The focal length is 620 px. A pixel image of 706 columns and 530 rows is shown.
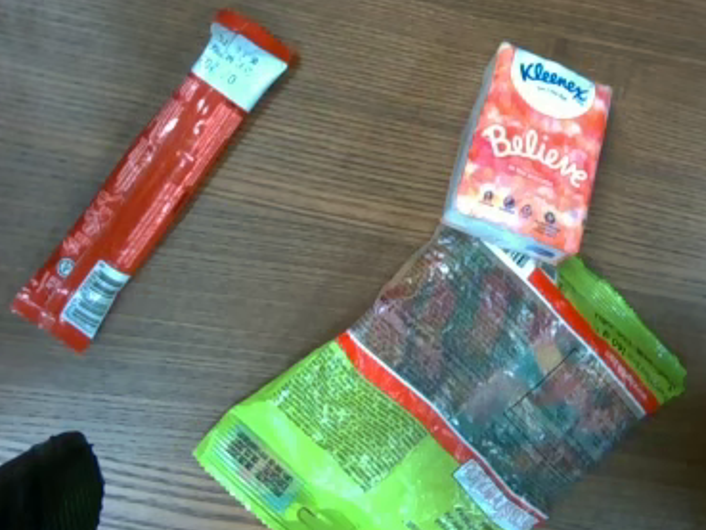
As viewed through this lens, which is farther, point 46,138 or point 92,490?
point 46,138

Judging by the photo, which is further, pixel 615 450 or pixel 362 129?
pixel 615 450

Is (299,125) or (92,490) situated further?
(299,125)

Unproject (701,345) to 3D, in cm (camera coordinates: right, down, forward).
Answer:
(16.6, 3.8, 28.1)

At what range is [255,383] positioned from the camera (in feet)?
0.92

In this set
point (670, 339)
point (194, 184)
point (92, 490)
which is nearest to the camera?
point (92, 490)

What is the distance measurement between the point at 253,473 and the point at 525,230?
0.15 metres

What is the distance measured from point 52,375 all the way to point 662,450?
27.9cm

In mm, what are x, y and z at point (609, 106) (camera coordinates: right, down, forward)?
(114, -71, 265)

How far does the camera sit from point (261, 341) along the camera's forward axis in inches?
10.88

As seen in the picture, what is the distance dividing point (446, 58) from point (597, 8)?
71mm

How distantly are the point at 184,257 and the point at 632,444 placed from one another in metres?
0.22

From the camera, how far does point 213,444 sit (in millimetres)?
273

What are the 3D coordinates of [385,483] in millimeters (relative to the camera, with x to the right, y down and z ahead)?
(14, 93, 269)

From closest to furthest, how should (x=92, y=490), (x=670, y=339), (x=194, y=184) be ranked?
(x=92, y=490), (x=194, y=184), (x=670, y=339)

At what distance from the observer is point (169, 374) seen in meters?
0.28

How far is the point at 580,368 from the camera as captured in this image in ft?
0.84

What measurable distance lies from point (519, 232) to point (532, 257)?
21 millimetres

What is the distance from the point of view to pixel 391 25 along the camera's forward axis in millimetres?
259

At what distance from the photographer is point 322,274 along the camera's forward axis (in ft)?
0.90

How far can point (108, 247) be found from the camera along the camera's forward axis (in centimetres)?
25.9

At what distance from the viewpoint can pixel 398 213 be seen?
27.0cm

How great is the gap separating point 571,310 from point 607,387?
3.8cm
